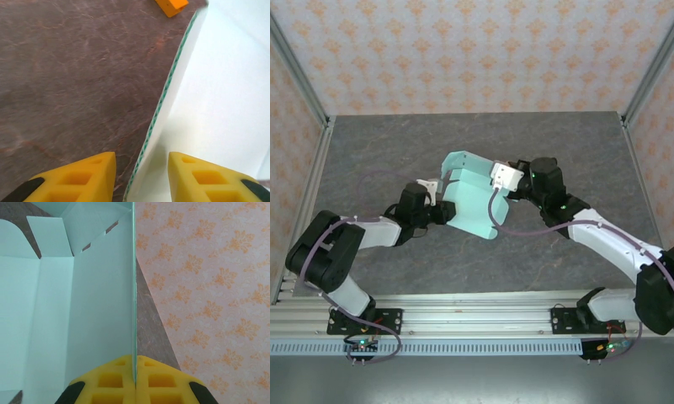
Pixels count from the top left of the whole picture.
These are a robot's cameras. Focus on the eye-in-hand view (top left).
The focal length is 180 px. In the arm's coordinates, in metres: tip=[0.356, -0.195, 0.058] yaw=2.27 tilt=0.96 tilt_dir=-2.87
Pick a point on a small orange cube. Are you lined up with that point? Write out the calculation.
Small orange cube: pixel (169, 0)
Where the gripper would land if lowered vertically: (110, 161)
Error right in the picture ≈ 0.054 m
Error up in the picture ≈ 0.177 m
Picture right, in the arm's axes = (cos(yaw), sin(yaw)) = (cos(2.27), sin(2.27)) = (-0.644, 0.765)
Picture up, in the arm's axes = (-sin(yaw), cos(yaw)) = (-0.765, -0.644)
Move = error right × picture right + error up × picture up = 0.054 × (-0.644, 0.765) + 0.177 × (-0.765, -0.644) = (-0.170, -0.073) m
Target = tip + move = (0.356, -0.195) + (-0.170, -0.073) = (0.186, -0.268) m
Length of the move = √((-0.170)² + (-0.073)²) = 0.185 m
Lined up (within 0.02 m)? 0.185 ≥ 0.02, so no
